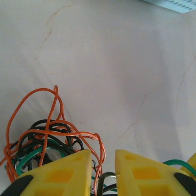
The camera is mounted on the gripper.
Between the surface at [160, 97] and the surface at [22, 115], the more distant from the lens is the surface at [160, 97].
Measured from the camera, the farther of the surface at [21, 56] and the surface at [176, 15] is the surface at [176, 15].
The z-distance from the camera to the surface at [157, 118] is 268 millimetres.
The direct distance between the surface at [157, 118] and the surface at [176, 15] works out to 207 millimetres.
The depth of the surface at [186, 68] is 337 millimetres.
Looking through the camera, the surface at [161, 21] is about 277 millimetres away.
The surface at [186, 68] and the surface at [22, 115] are 331 millimetres apart.
A string stretched from the surface at [21, 56] to the surface at [161, 21] would measure 245 millimetres.
